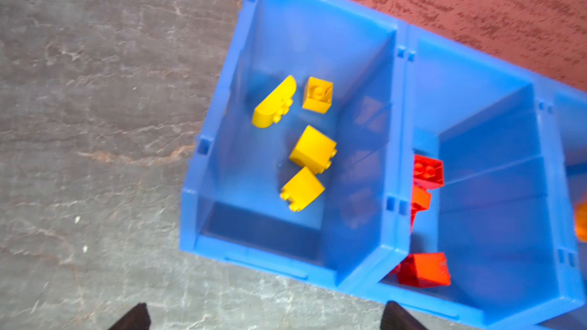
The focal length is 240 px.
> What's the camera's distance to the yellow brick near (313, 153)? A rough figure will do.
~10 inches
> Width of the yellow lego near (271, 109) please. A rough figure will do.
~1 inch
> What distance is the yellow lego near (271, 109) from the camera at? A rough figure will do.
~11 inches
> Now find how far the yellow brick near (313, 153) is from the yellow lego near (271, 109). A rough figure will do.
~3 inches
